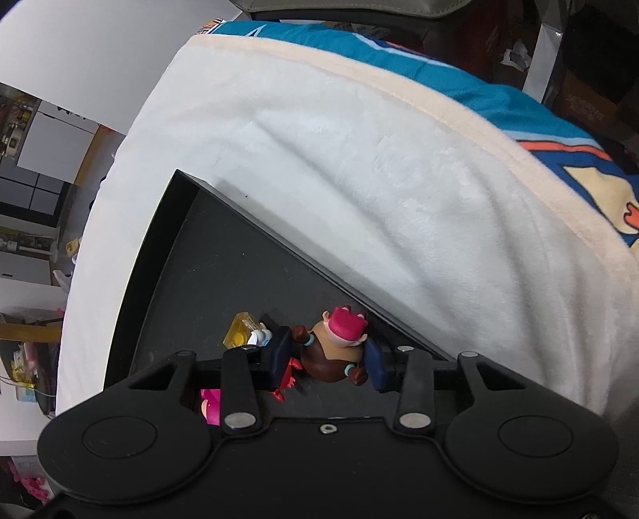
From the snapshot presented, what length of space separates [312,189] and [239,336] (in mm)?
110

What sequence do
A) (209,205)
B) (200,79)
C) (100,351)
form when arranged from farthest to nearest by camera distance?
(100,351)
(200,79)
(209,205)

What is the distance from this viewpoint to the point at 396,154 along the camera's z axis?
0.541 ft

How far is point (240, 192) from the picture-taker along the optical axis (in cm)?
24.0

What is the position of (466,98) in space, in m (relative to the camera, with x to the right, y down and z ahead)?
(0.086, -0.103, 0.150)

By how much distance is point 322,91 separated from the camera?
20.1cm

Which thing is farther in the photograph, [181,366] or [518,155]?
[518,155]

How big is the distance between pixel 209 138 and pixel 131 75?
120.8 cm

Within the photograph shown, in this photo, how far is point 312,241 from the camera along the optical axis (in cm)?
19.7

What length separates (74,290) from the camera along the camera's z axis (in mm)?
454

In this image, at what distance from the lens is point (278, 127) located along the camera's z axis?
0.22m

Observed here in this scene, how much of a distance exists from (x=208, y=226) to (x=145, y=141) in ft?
0.84

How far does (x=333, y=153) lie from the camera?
18.7cm

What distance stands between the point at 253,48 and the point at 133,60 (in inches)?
46.17

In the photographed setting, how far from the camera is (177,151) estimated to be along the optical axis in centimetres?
30.3

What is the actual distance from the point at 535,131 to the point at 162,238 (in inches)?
12.03

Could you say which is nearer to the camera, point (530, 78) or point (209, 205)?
point (209, 205)

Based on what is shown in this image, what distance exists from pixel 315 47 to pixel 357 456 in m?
0.29

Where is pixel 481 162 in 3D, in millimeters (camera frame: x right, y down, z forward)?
(83, -56, 140)

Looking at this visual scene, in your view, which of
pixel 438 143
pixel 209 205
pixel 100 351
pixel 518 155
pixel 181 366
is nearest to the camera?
pixel 181 366

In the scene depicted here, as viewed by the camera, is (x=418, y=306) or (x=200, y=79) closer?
(x=418, y=306)

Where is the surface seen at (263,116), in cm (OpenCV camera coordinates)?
(-5.6, -12.9, 23.3)

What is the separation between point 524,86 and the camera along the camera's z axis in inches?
13.54
